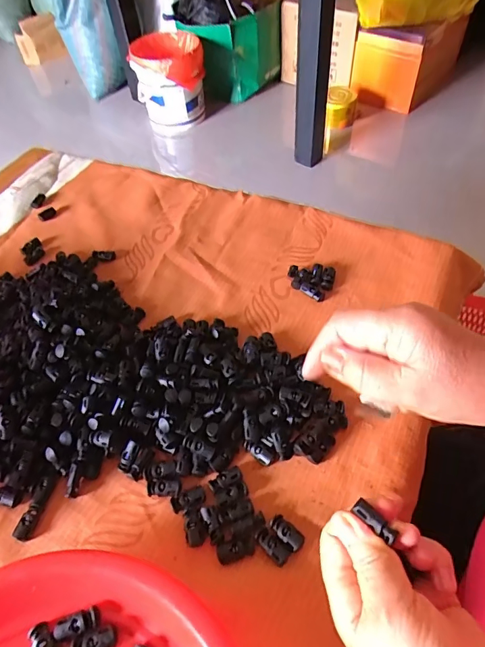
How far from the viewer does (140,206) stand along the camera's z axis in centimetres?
57.3

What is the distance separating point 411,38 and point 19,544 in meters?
1.812

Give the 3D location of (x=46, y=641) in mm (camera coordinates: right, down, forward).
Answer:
(-126, 205, 274)

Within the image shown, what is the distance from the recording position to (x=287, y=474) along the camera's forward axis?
0.348 meters

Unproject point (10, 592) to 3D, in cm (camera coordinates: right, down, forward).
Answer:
(-15.6, 18.1, 28.5)

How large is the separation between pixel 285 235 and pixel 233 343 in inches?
7.19

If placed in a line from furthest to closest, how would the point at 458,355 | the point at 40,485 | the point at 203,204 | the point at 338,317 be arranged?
the point at 203,204 > the point at 40,485 > the point at 338,317 > the point at 458,355

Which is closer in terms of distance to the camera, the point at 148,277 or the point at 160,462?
the point at 160,462

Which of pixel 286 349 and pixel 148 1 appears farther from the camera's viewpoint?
pixel 148 1

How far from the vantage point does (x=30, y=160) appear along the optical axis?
68.1 cm

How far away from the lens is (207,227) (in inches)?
21.52

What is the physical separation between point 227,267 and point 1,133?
1.839 meters

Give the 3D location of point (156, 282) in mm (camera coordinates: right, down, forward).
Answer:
(-100, -47, 494)

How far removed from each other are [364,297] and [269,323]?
11.2 cm

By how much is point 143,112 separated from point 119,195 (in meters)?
1.369

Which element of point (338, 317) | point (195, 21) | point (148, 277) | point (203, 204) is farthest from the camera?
point (195, 21)

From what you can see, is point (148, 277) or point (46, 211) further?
point (46, 211)

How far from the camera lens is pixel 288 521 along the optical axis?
0.324 m

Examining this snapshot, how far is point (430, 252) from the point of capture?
1.590 feet

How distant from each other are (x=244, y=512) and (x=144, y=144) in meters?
1.911

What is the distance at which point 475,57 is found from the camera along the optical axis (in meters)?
2.119

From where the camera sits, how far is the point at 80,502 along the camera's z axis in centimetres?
34.8

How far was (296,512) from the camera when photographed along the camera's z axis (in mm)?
328
